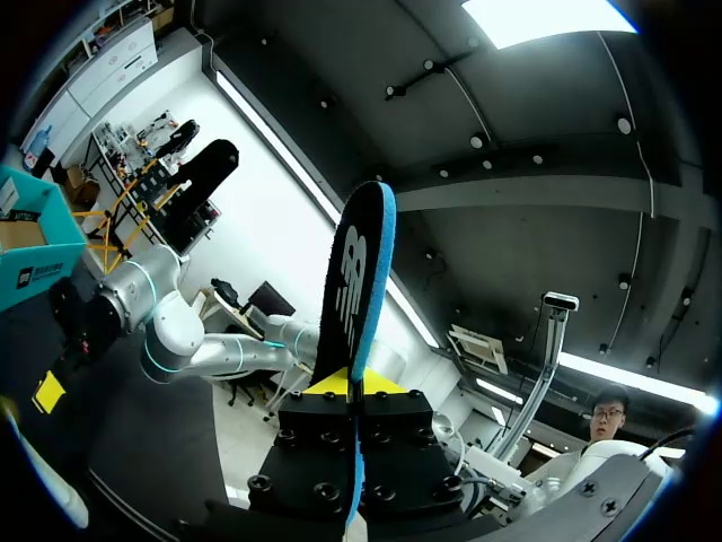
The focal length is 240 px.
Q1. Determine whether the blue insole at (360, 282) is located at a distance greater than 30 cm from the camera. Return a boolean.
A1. False

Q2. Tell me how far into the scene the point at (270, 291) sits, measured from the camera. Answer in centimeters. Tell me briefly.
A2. The camera sees the point at (270, 291) at a depth of 295.9 cm.

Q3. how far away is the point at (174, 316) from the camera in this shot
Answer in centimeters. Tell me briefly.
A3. The point at (174, 316) is at a depth of 30.1 cm.

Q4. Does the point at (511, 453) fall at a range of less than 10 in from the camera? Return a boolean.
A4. False

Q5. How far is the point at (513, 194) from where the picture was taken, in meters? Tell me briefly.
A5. The distance from the camera to the point at (513, 194) is 1.592 m.

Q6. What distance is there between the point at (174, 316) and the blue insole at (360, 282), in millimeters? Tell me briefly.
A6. Between the point at (174, 316) and the blue insole at (360, 282), the distance is 365 mm.

